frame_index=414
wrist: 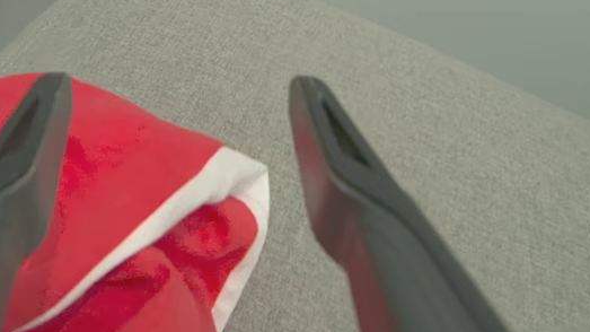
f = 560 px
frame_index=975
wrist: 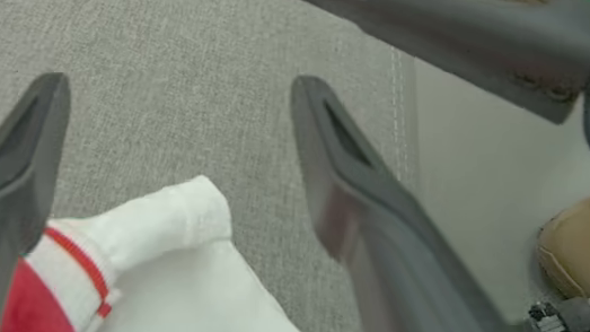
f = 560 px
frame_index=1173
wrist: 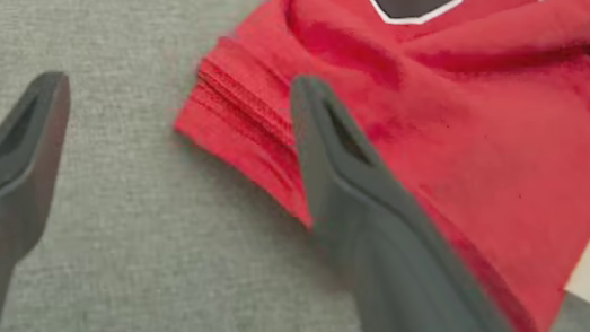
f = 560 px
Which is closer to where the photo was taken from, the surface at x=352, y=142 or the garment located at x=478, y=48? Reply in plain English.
Of the surface at x=352, y=142 and the garment located at x=478, y=48, the lower depth value goes to the surface at x=352, y=142.
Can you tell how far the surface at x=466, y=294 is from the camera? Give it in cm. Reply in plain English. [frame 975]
Looking through the camera, the surface at x=466, y=294 is about 7.2 cm away.
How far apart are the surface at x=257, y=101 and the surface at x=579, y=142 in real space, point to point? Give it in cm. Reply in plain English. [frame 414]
The estimated distance from the surface at x=579, y=142 to the surface at x=257, y=101 is 19.5 cm.
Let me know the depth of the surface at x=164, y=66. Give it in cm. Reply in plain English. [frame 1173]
The surface at x=164, y=66 is at a depth of 20.2 cm.
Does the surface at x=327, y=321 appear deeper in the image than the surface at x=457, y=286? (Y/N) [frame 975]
Y
